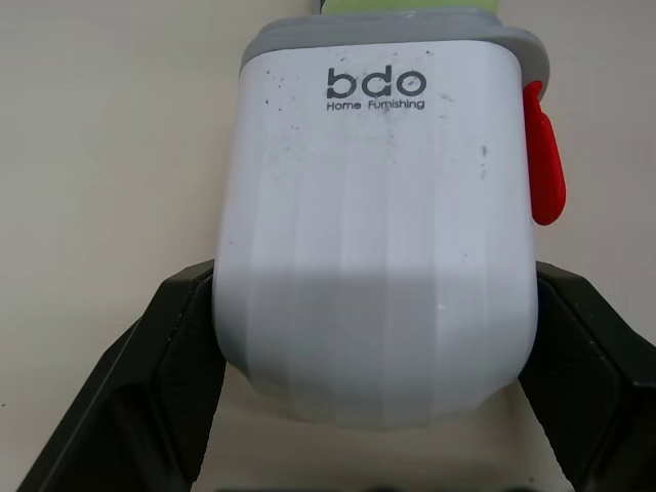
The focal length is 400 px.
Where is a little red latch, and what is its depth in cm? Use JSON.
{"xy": [545, 166], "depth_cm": 8.7}
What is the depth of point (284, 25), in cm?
8.6
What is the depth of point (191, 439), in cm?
6.9
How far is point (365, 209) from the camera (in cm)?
7.0
